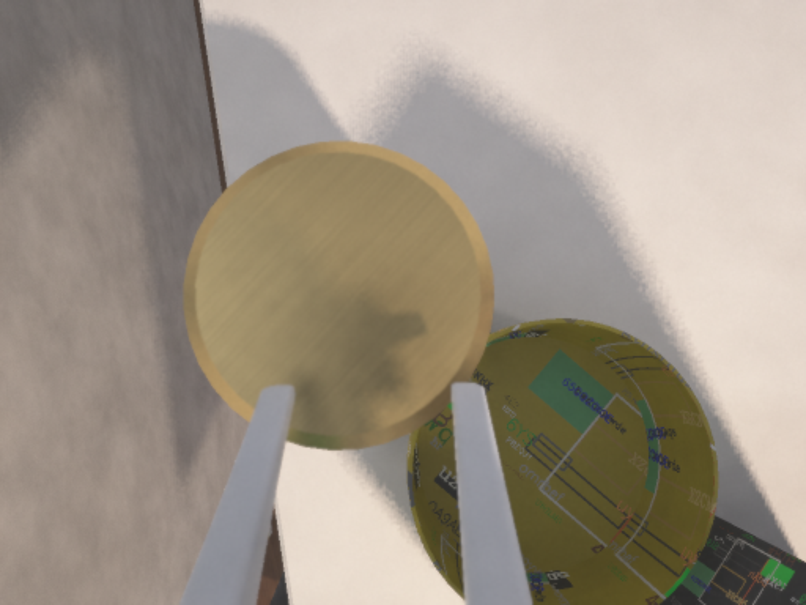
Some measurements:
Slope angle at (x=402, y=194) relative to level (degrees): 0
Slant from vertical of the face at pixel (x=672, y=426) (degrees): 6
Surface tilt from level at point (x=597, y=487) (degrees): 0
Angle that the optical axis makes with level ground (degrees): 86
